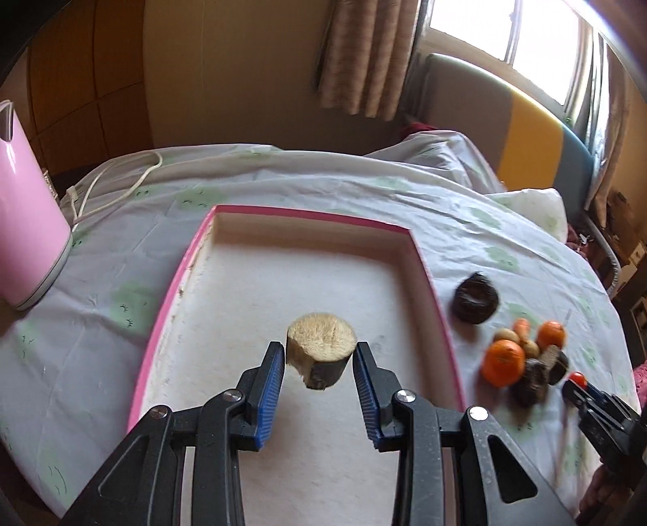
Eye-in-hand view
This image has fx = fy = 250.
If I'm looking through this camera, how far away is point x=274, y=283? Measure in centimeters.
19.6 centimetres

9.9 centimetres: is the pink-rimmed white tray located at x=307, y=218 farther than that from the camera? True or false?
true

What is the distance between the camera and point x=260, y=468? Measure in centimeters.
11.0 centimetres

farther from camera: point x=485, y=401 or point x=145, y=137?
point x=145, y=137

Estimate depth: point x=139, y=149. Measure in centimeters.
105.7 centimetres

farther from camera: point x=145, y=162 than point x=195, y=297? True or false?
true

Say how far point x=195, y=297 is from the pink-rimmed white tray located at x=307, y=218. Measure in centimeters.
11.8 centimetres

